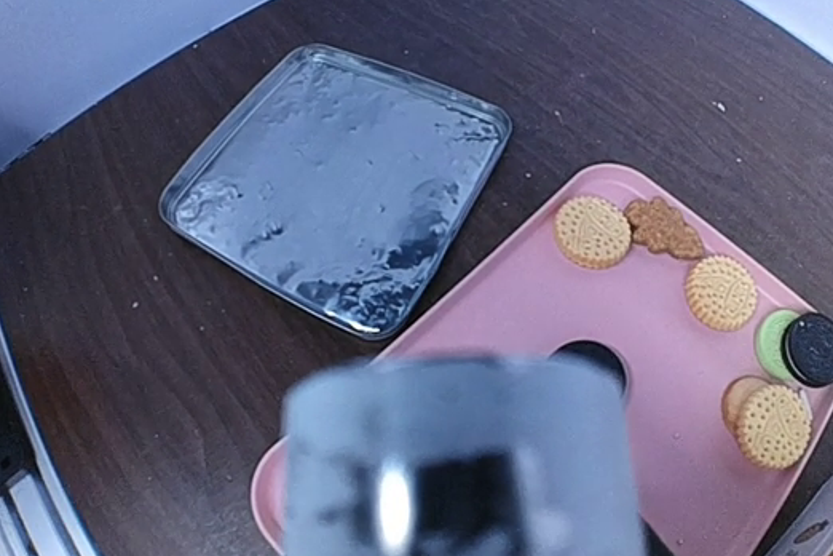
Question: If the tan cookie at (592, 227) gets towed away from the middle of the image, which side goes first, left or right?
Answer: right

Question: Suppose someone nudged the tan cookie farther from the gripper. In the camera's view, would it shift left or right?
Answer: right

